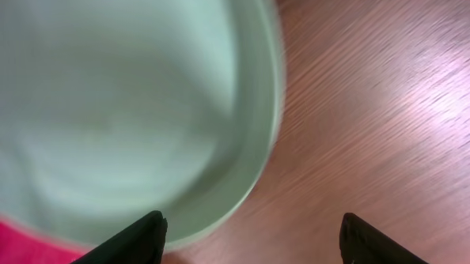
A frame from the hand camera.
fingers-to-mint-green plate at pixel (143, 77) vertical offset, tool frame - Up by 4.3 centimeters.
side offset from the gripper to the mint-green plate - Left by 5.3 centimeters.
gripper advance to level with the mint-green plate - 5.3 centimeters.
